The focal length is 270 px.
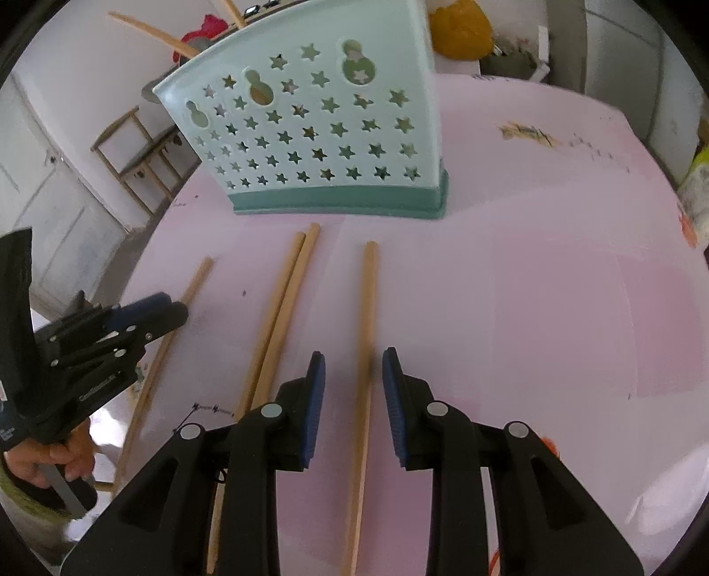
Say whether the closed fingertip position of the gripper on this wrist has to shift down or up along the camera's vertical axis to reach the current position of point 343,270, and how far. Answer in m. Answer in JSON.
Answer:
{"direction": "up", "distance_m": 0.050}

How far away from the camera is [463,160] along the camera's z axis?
0.186 m

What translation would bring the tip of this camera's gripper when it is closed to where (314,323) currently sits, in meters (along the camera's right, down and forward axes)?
(-0.021, -0.021, 0.018)

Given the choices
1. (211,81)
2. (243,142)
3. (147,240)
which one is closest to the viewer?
(211,81)

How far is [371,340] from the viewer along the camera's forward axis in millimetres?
133

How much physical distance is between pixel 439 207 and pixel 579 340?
0.114 m

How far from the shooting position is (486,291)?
0.131 meters

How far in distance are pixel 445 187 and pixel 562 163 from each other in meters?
0.124

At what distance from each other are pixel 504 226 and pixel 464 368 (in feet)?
0.305

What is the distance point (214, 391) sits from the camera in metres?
0.140

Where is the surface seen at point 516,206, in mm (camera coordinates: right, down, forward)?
(109, -58, 152)

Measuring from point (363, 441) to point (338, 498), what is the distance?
31 millimetres

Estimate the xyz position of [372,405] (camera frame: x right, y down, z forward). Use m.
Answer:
(0.009, 0.051, 0.118)

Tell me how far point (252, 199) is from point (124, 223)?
6.465 feet

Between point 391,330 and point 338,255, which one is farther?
point 338,255

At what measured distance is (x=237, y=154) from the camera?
0.525 feet

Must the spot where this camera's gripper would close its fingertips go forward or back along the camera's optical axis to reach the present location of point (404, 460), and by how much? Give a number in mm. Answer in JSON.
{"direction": "back", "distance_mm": 62}

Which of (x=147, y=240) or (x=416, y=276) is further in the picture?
(x=147, y=240)

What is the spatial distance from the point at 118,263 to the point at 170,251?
1.786 meters

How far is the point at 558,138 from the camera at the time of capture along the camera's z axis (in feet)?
0.589

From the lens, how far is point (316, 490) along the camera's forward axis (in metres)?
0.102

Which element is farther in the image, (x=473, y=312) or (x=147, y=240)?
(x=147, y=240)

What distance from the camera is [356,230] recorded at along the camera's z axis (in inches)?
6.84

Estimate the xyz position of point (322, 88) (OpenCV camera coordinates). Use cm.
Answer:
(-1.4, -10.0, 10.5)

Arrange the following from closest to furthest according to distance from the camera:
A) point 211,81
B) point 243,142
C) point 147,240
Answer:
point 211,81 → point 243,142 → point 147,240

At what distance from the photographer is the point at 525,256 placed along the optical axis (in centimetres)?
13.3

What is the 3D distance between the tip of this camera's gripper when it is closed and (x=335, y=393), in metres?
0.015
